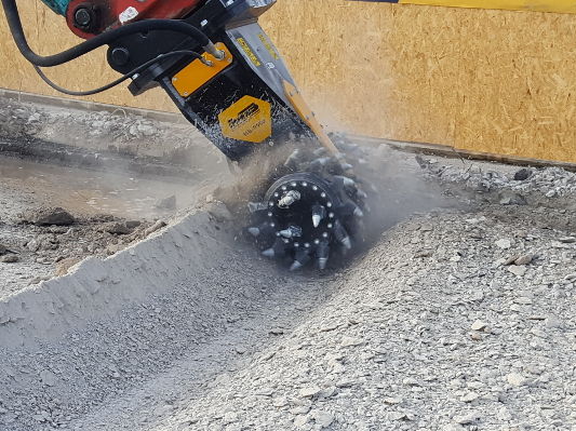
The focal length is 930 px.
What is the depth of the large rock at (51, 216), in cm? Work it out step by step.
Opposite edges: (19, 217), (73, 216)
Physical size: about 34.3 cm
Apparent size = sqrt((73 - 19)^2 + (217 - 216)^2) = 54 px
Depth = focal length * physical size / apparent size = 930 * 34.3 / 54 = 590.7 cm
